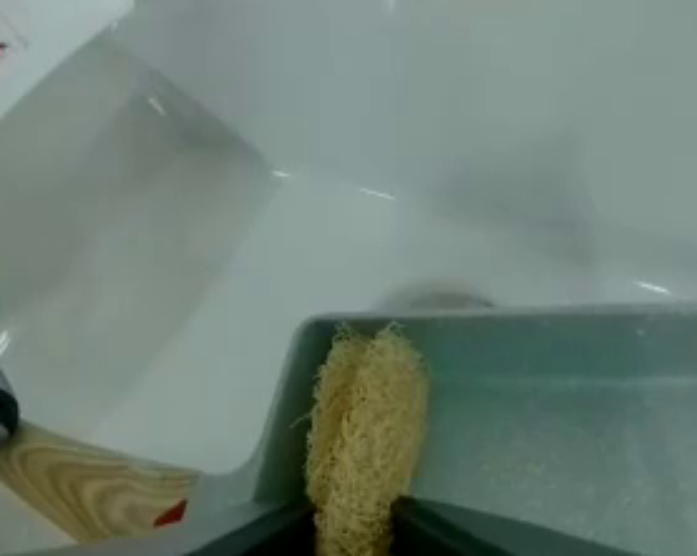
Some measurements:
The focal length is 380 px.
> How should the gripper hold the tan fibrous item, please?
gently but securely, around its sides
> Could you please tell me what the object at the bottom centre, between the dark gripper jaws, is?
a tan loofah scrubber
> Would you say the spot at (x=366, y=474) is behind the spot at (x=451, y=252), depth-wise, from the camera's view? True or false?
false
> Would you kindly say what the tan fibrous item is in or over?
It is at the left end of a grey-green rectangular container.
